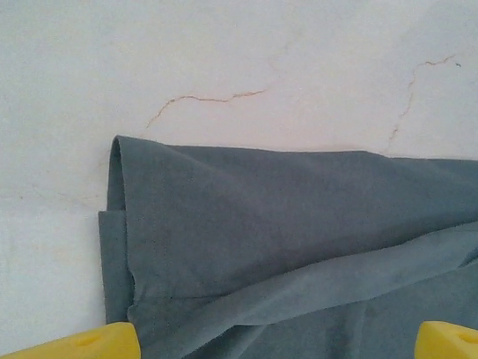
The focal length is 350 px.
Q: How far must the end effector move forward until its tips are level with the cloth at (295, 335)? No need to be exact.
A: 4 inches forward.
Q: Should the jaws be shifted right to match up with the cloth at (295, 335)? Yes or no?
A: yes
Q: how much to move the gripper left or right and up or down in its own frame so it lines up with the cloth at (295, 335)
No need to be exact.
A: 1 inch right, 4 inches down.
